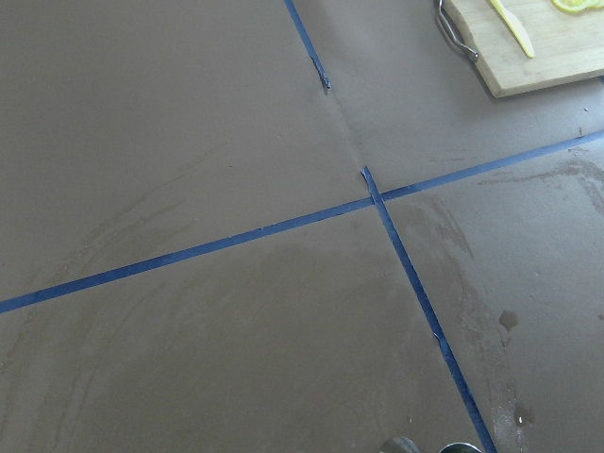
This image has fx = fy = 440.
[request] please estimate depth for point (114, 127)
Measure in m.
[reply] 0.464 m.
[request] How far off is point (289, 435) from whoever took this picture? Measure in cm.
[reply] 38.5 cm.
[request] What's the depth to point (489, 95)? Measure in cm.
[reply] 56.7 cm.
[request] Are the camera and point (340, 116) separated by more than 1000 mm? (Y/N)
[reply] N.
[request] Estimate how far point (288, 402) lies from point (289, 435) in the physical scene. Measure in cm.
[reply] 2.7 cm.
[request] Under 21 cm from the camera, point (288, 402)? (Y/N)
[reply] N.
